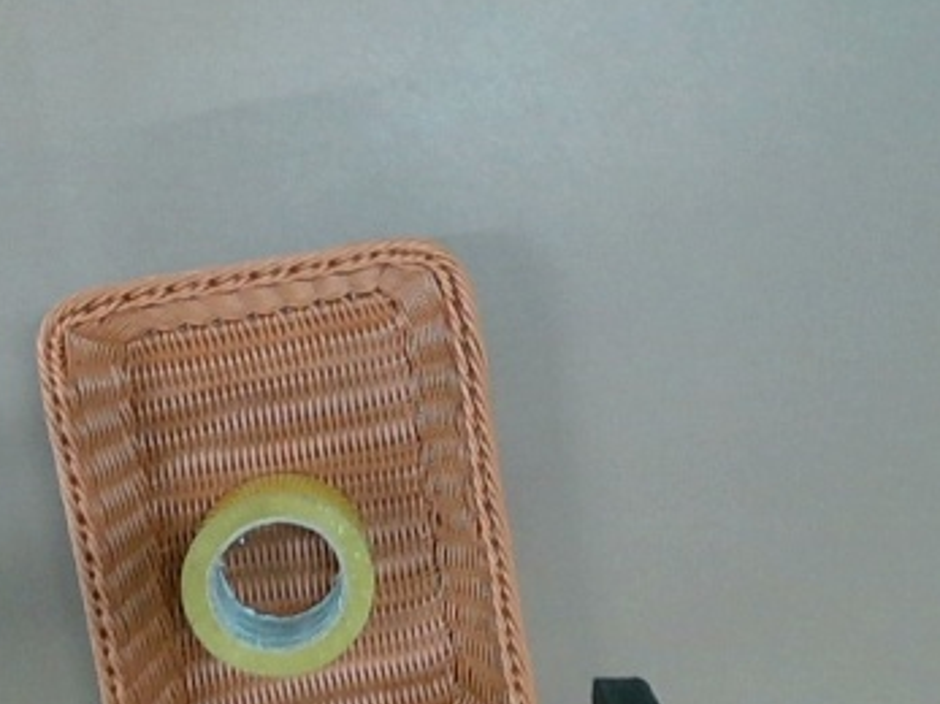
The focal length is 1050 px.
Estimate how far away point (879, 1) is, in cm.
61.5
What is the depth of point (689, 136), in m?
0.62
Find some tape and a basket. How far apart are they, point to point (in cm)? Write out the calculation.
Tape: pixel (253, 640), depth ≈ 61.6 cm
Basket: pixel (331, 366), depth ≈ 63.2 cm
Difference across the image ≈ 16.7 cm
Depth difference = 63.2 - 61.6 = 1.6 cm
Total distance = √(difference across the image² + depth difference²) = √(16.7² + 1.6²) = 16.8 cm
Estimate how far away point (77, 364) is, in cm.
60.2
